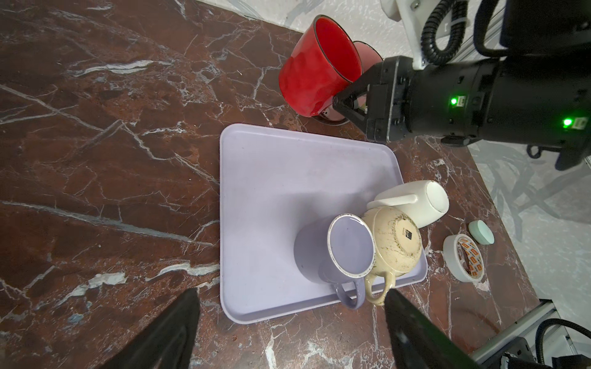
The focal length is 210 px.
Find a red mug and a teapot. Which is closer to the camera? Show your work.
Red mug: at (315, 67), depth ≈ 24.3 cm
Teapot: at (396, 243), depth ≈ 28.7 cm
Depths: 24.3 < 28.7
Answer: red mug
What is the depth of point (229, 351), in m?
0.246
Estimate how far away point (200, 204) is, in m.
0.289
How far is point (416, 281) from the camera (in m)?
0.376
